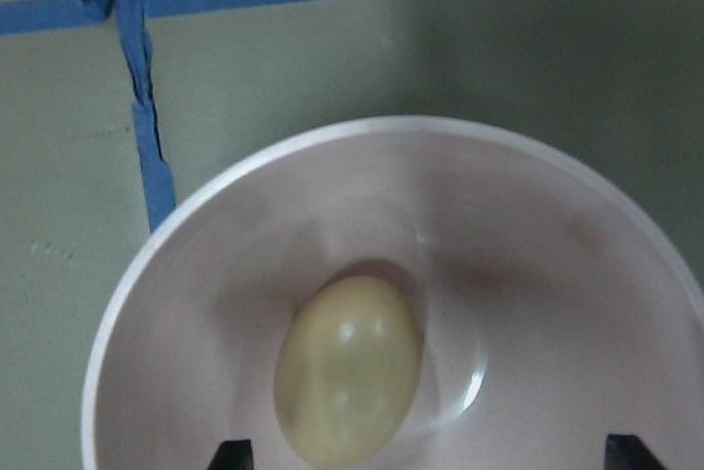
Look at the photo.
> Roughly how far is the egg at (x=349, y=361) from the bowl at (x=566, y=320) in the actual scene?
The distance is about 6.6 centimeters.
> For my lab report, what is the width of the egg?
I'd put it at 4.2 centimeters.
> Work out how far the bowl is from the camera's viewpoint.
It's 18.5 centimeters away.
> The egg — depth?
Somewhere near 17.9 centimeters.
